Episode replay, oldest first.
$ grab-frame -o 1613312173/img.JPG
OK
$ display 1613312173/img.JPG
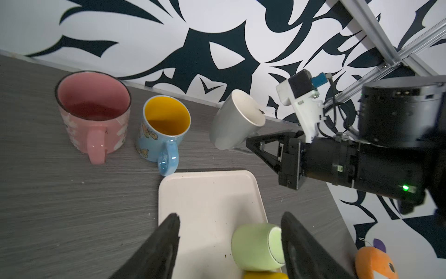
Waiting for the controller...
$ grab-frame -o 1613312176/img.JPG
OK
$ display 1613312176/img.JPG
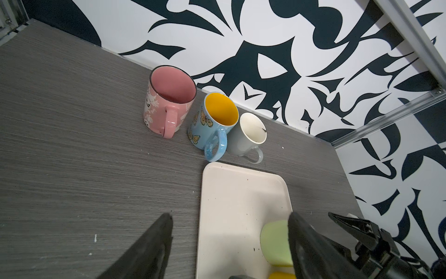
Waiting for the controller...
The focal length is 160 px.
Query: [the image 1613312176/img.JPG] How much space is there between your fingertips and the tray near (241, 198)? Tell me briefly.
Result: About 31 cm.
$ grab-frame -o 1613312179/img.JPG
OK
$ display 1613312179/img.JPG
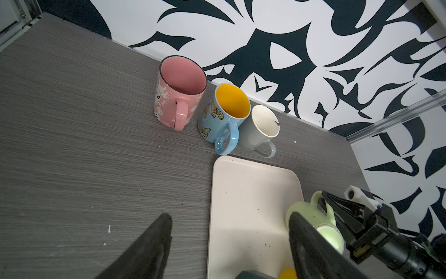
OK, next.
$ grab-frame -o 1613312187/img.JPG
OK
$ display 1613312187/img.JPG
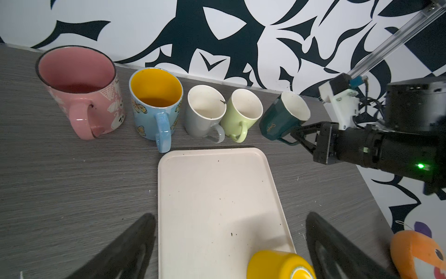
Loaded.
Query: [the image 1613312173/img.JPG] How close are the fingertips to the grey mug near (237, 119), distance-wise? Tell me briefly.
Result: 17 cm in a straight line.
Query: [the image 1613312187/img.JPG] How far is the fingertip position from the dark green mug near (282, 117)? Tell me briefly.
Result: Looks like 30 cm.
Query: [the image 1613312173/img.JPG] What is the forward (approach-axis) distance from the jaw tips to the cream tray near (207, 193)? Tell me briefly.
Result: Close to 21 cm.
